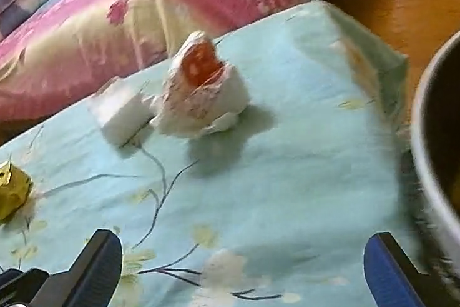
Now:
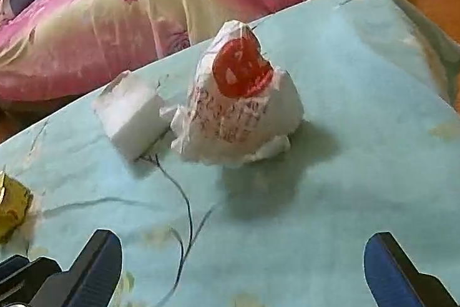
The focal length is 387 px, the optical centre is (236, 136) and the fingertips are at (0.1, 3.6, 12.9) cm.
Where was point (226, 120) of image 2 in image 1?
[190, 101]
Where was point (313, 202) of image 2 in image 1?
[253, 159]
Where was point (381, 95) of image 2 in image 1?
[307, 83]
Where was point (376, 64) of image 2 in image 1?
[306, 62]
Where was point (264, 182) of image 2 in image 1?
[219, 148]
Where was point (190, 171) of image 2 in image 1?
[165, 147]
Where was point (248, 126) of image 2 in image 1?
[206, 106]
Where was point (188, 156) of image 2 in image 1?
[161, 130]
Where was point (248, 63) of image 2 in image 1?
[206, 61]
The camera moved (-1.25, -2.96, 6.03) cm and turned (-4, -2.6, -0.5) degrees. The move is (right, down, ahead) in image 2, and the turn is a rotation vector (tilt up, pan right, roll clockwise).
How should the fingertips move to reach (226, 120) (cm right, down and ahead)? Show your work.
Match in image 1: (190, 101)
Lens distortion: small
Without the rotation = (190, 101) rotated by (4, 2.6, 0.5) degrees = (208, 73)
Shift in y = 73 - 120 = -47 px
Pixels from centre = 73 - 136 = -63 px
Depth = (focal length * move down - pixels from centre * move ahead) / shift = (387 * (-2.96) - (-63) * 6.03) / (-47) = (-1145.52 - (-379.89)) / (-47) = -765.63 / (-47) = 16.3 cm
Right of the camera = (x - centre x) * depth / focal length = (226 - 236) * 16.3 / 387 = -0.4 cm
Down from the camera = (y - centre y) * depth / focal length = (120 - 136) * 16.3 / 387 = -0.7 cm
Offset = (right, down, depth) - fingertips = (-0.4, -0.7, 16.3) - (0.1, 3.6, 12.9) = (-0.5, -4.3, 3.4) cm
Would the fingertips close on that exact spot? no
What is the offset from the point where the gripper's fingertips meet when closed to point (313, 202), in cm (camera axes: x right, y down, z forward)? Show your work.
Match in image 1: (253, 159)
Lens distortion: small
Without the rotation = (253, 159) rotated by (4, 2.6, 0.5) degrees = (271, 132)
Shift in y = 132 - 202 = -70 px
Pixels from centre = 132 - 136 = -4 px
Depth = (focal length * move down - pixels from centre * move ahead) / shift = (387 * (-2.96) - (-4) * 6.03) / (-70) = (-1145.52 - (-24.12)) / (-70) = -1121.4 / (-70) = 16.0 cm
Right of the camera = (x - centre x) * depth / focal length = (313 - 236) * 16.0 / 387 = 3.2 cm
Down from the camera = (y - centre y) * depth / focal length = (202 - 136) * 16.0 / 387 = 2.7 cm
Offset = (right, down, depth) - fingertips = (3.2, 2.7, 16.0) - (0.1, 3.6, 12.9) = (3.1, -0.9, 3.1) cm
Would the fingertips close on that exact spot? no
